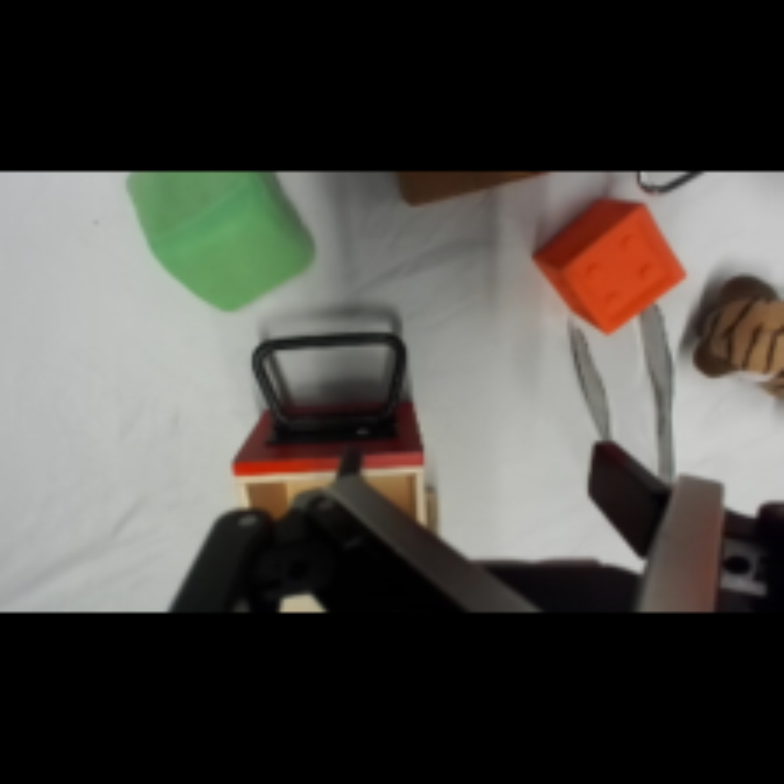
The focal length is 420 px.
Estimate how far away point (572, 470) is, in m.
0.376
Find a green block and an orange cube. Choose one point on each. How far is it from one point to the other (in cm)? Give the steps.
Green block: at (232, 239), depth ≈ 24.3 cm
Orange cube: at (614, 264), depth ≈ 25.2 cm
Gap in the image plane ≈ 22.4 cm
Depth gap = 25.2 − 24.3 = 0.9 cm
Distance = √(gap in the image plane² + depth gap²) = √(22.4² + 0.9²) = 22.4 cm
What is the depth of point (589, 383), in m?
0.324
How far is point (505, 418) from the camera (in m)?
0.350
